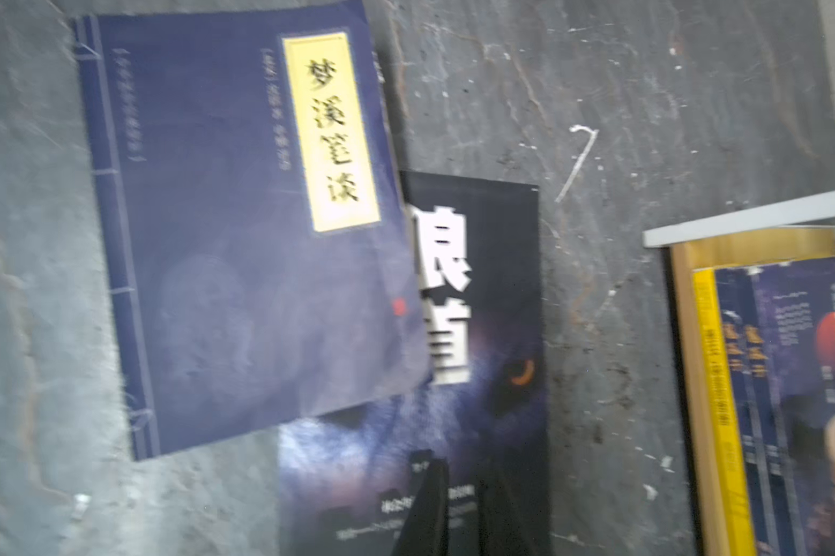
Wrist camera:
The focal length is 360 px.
Prompt: Length of the yellow label at pixel (333, 141) (longest side), in inches? Answer in JSON.
Response: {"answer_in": 3.5}

Prompt: Next: the black book at pixel (489, 337) or the yellow label at pixel (333, 141), which is closer to the camera? Answer in JSON.
Response: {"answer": "yellow label"}

Prompt: Set the gripper width for the yellow label at pixel (333, 141): how wide is it, in inches? Answer in JSON.
Response: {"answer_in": 1.2}

